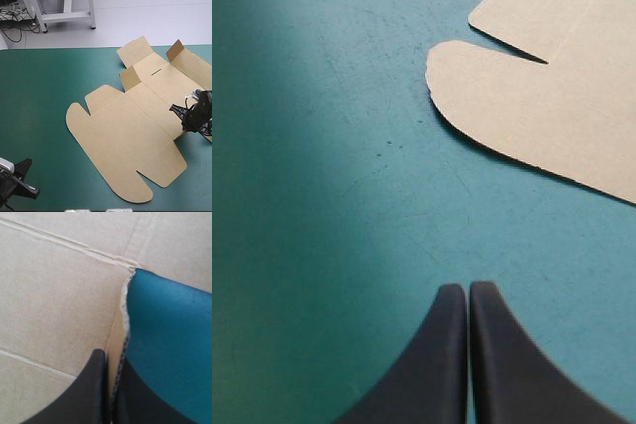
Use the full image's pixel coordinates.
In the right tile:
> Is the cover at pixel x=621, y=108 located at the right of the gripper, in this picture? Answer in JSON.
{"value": true}
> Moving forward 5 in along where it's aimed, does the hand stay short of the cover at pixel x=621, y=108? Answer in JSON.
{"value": true}
